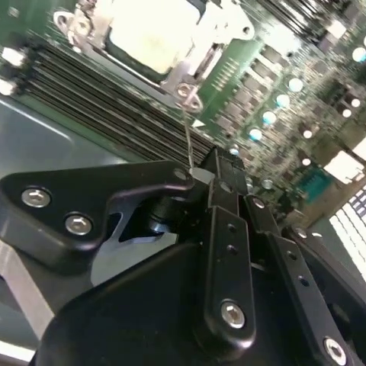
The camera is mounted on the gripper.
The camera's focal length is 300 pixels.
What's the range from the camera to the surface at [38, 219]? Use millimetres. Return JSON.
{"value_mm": 69}
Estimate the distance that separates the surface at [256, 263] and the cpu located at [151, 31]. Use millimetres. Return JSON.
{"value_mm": 147}
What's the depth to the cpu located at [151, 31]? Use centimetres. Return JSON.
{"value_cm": 17.7}
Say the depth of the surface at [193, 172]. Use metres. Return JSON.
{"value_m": 0.134}
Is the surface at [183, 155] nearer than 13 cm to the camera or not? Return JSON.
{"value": false}
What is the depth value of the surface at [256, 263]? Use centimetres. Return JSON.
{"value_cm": 9.9}
